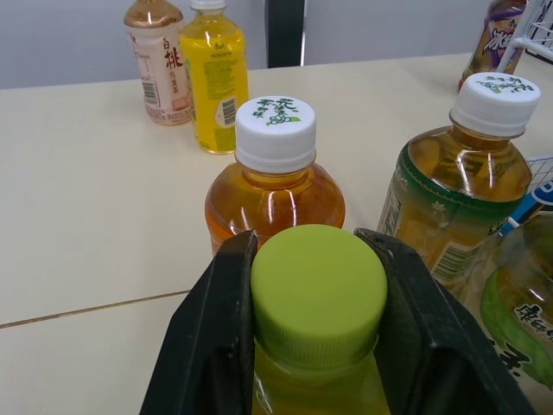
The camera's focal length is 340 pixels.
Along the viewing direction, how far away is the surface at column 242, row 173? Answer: The estimated depth of the surface at column 242, row 173 from the camera is 13.7 cm.
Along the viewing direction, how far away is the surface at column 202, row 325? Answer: The estimated depth of the surface at column 202, row 325 from the camera is 6.0 cm.
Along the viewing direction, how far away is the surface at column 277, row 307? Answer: The estimated depth of the surface at column 277, row 307 from the camera is 7.0 cm.
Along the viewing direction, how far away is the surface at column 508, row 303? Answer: The estimated depth of the surface at column 508, row 303 from the camera is 12.4 cm.
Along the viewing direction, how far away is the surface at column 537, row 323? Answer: The estimated depth of the surface at column 537, row 323 from the camera is 11.5 cm.
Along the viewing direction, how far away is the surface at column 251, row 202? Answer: The estimated depth of the surface at column 251, row 202 from the camera is 13.4 cm.
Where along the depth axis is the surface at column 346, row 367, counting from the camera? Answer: The camera is separated from the surface at column 346, row 367 by 7.1 cm.
